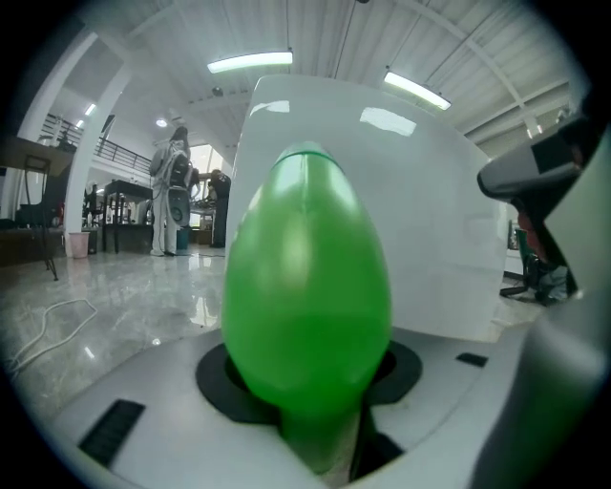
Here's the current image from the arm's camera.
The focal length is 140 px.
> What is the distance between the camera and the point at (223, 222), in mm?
2337
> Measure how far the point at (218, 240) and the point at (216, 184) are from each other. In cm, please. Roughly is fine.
104
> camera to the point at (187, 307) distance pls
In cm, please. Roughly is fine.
48
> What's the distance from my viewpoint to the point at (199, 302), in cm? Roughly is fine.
54
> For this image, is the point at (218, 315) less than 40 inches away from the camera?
yes
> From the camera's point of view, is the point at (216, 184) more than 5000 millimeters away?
no
